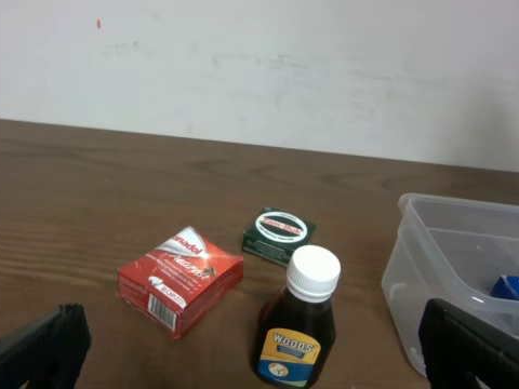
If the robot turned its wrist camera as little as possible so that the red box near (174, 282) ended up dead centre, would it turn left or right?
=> Left
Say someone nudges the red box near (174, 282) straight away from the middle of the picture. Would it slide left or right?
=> Left
